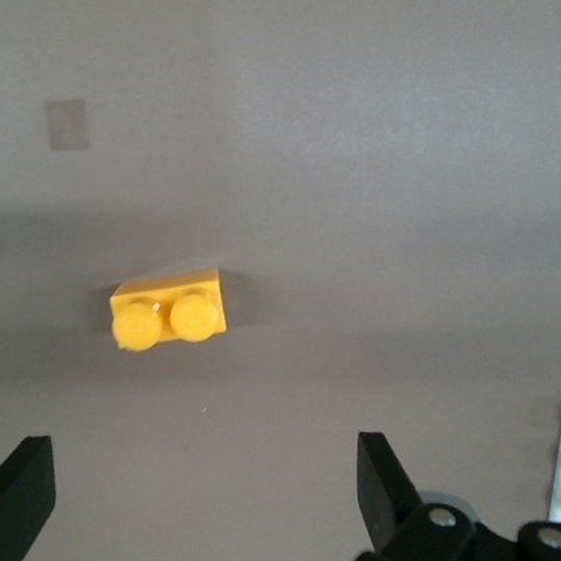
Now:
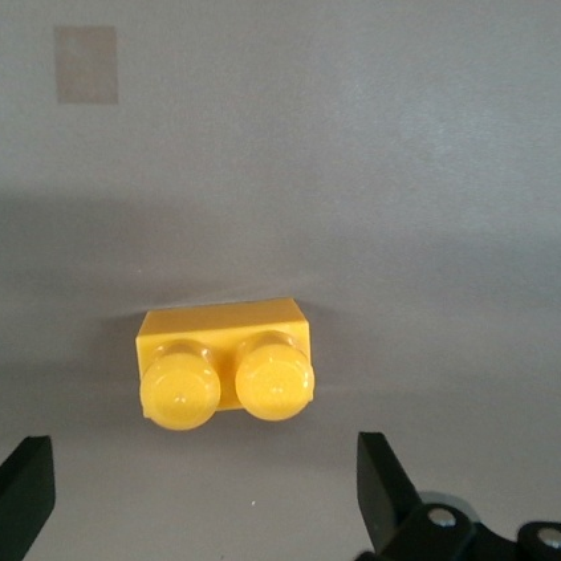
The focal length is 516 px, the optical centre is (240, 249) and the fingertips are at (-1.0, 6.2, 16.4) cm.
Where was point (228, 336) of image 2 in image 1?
[168, 293]
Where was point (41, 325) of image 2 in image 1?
[52, 296]
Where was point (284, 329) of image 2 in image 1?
[204, 286]
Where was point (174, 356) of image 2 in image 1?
[132, 305]
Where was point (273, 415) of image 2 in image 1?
[195, 337]
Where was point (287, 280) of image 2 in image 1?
[213, 256]
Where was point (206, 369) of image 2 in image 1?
[153, 313]
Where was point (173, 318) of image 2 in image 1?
[136, 285]
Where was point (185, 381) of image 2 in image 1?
[138, 319]
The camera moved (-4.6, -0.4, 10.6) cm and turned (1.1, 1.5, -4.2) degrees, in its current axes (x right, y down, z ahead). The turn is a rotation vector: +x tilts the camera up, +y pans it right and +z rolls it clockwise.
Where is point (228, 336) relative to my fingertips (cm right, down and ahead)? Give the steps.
Match in image 1: (168, 293)
Lens distortion: small
Corrected for the turn = (168, 293) rotated by (-1.1, -1.5, 4.2) degrees = (151, 297)
Parallax in x = 151 − 228 = -77 px
Pixels from centre = 151 − 240 = -89 px
Depth = (focal length × move right − pixels from centre × move ahead) / parallax = (516 × (-4.6) − (-89) × 10.6) / (-77) = (-2373.6 − (-943.4)) / (-77) = -1430.2 / (-77) = 18.6 cm
Right of the camera = (x − centre x) × depth / focal length = (228 − 240) × 18.6 / 516 = -0.4 cm
Down from the camera = (y − centre y) × depth / focal length = (336 − 249) × 18.6 / 516 = 3.1 cm
Offset = (right, down, depth) − fingertips = (-0.4, 3.1, 18.6) − (-1.0, 6.2, 16.4) = (0.6, -3.1, 2.2) cm
Would closing now pinch that exact spot? no
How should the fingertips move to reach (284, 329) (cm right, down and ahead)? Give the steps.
Match in image 1: (204, 286)
Lens distortion: small
Corrected for the turn = (204, 286) rotated by (-1.1, -1.5, 4.2) degrees = (187, 293)
Parallax in x = 187 − 284 = -97 px
Pixels from centre = 187 − 240 = -53 px
Depth = (focal length × move right − pixels from centre × move ahead) / parallax = (516 × (-4.6) − (-53) × 10.6) / (-97) = (-2373.6 − (-561.8)) / (-97) = -1811.8 / (-97) = 18.7 cm
Right of the camera = (x − centre x) × depth / focal length = (284 − 240) × 18.7 / 516 = 1.6 cm
Down from the camera = (y − centre y) × depth / focal length = (329 − 249) × 18.7 / 516 = 2.9 cm
Offset = (right, down, depth) − fingertips = (1.6, 2.9, 18.7) − (-1.0, 6.2, 16.4) = (2.6, -3.3, 2.3) cm
Would closing now pinch that exact spot? no
